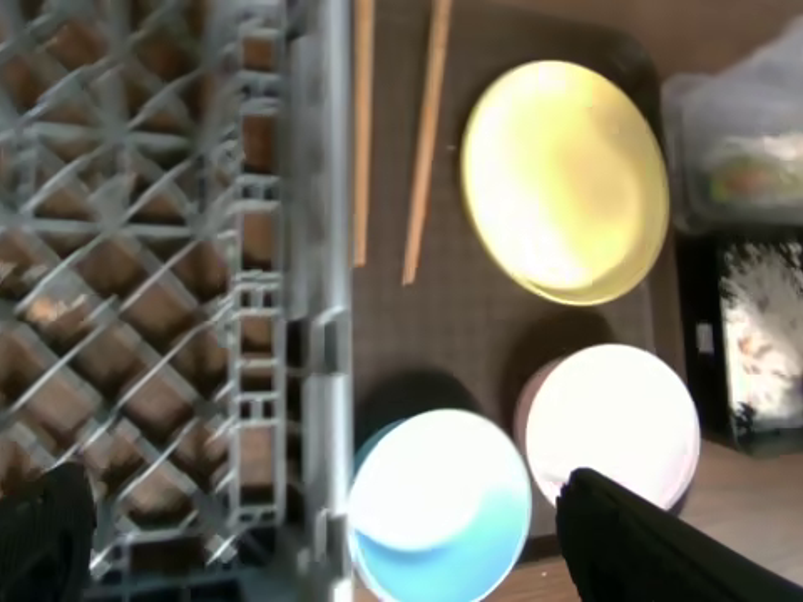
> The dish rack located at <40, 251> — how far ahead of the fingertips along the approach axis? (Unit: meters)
0.210 meters
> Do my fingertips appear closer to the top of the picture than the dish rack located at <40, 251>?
no
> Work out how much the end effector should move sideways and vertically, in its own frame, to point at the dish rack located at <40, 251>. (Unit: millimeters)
left: 159 millimeters, then down: 35 millimeters
